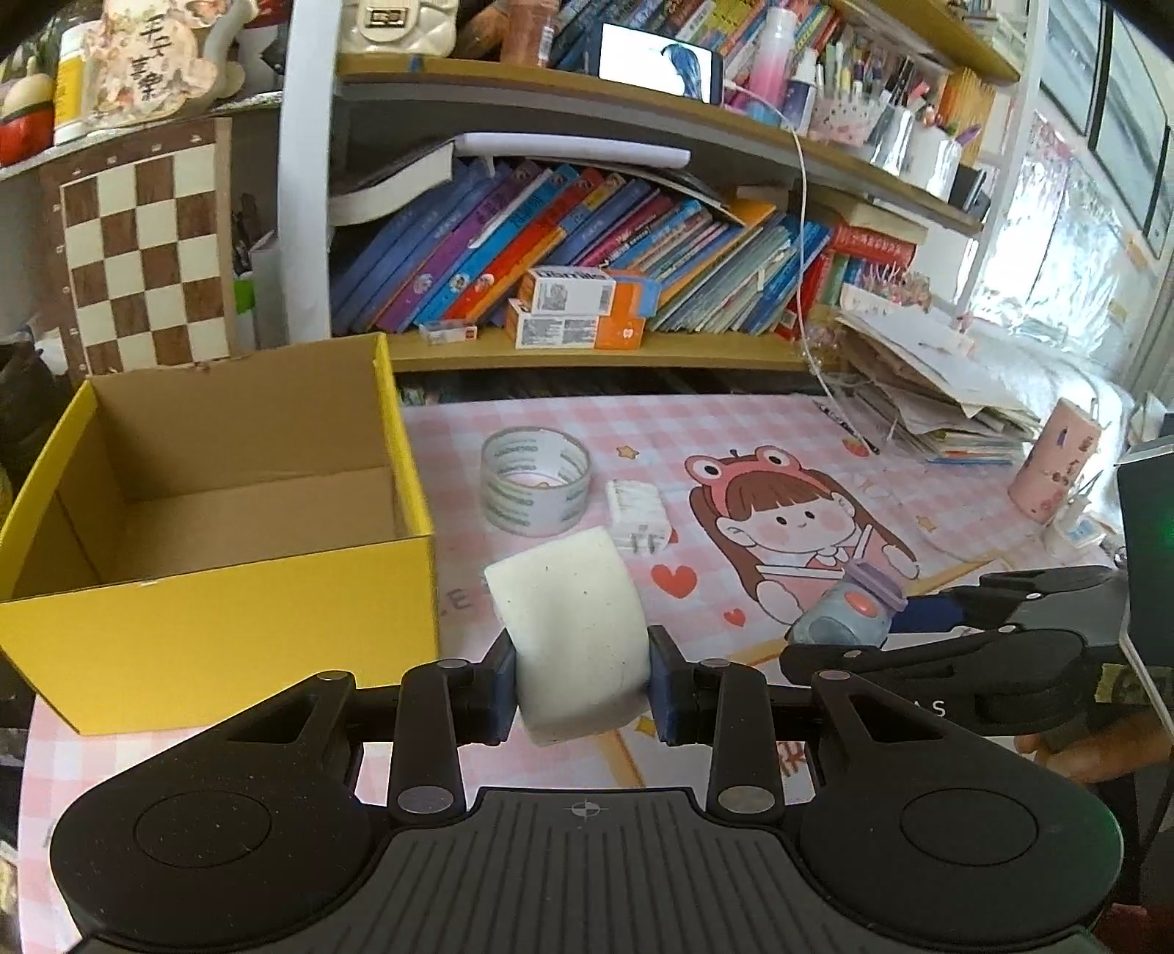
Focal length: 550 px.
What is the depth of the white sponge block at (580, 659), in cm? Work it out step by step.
Real span ≈ 5.4 cm
Edge pixels: (550, 541), (599, 732)
Span in pixels = √((599 − 550)² + (732 − 541)²) = 197 px
Distance from the camera = focal length × real span / span in pixels = 550 × 5.4 / 197 = 15.1 cm
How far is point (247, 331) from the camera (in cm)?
45.4
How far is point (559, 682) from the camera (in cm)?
13.0
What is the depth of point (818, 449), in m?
0.577
